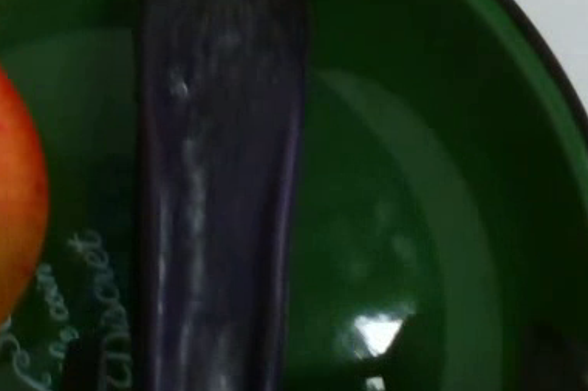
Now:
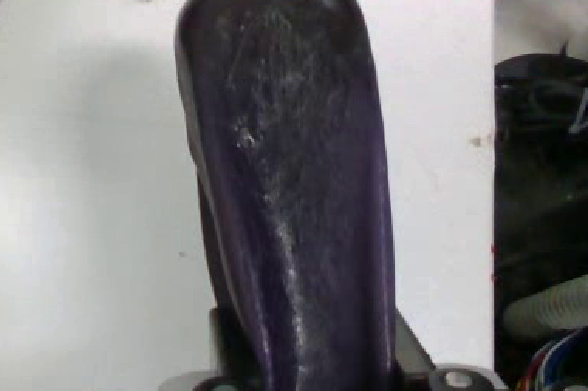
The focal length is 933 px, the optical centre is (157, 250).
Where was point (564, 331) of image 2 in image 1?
out of view
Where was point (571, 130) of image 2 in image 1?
out of view
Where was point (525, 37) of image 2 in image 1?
out of view
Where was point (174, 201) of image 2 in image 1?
out of view
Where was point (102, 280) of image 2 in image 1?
out of view
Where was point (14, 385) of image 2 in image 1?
out of view
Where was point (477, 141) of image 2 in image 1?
out of view
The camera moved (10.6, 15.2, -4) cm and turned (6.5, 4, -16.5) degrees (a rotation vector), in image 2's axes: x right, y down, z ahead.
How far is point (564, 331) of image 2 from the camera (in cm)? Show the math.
Match in image 1: out of view, so can't triangulate
Depth by eye ~ 66.8 cm
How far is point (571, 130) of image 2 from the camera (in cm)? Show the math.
Match in image 1: out of view, so can't triangulate
Depth by eye ~ 72.4 cm
